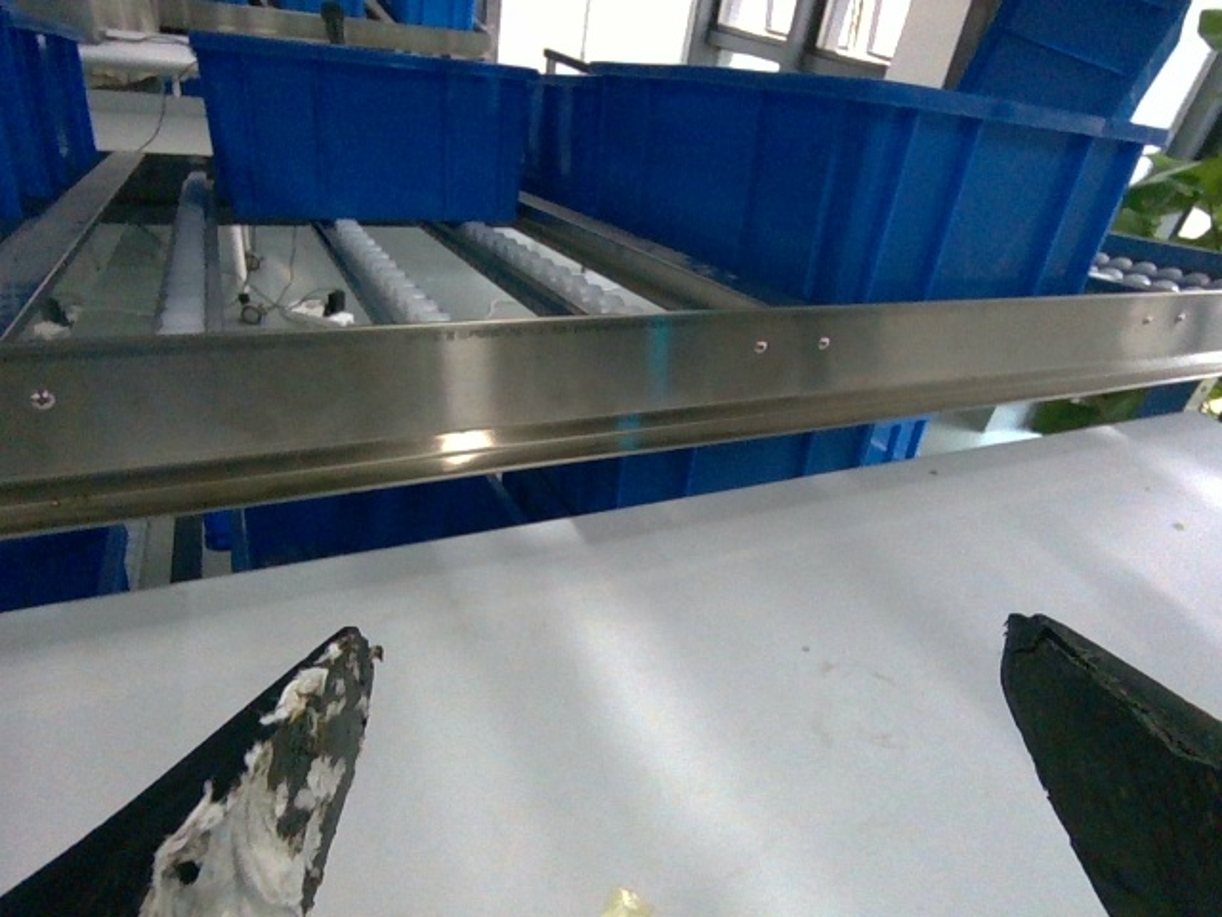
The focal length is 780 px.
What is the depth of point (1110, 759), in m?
0.084
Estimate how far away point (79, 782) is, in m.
0.364
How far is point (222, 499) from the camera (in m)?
0.422
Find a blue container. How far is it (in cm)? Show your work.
Pixel: (329, 132)
Opposite edges: (211, 124), (522, 157)
Size in pixels = √((522 − 211)² + (157 − 124)²) = 313 px
Physical size ≈ 31.8 cm
Distance from the camera = focal length × physical size / size in pixels = 780 × 31.8 / 313 = 79.2 cm
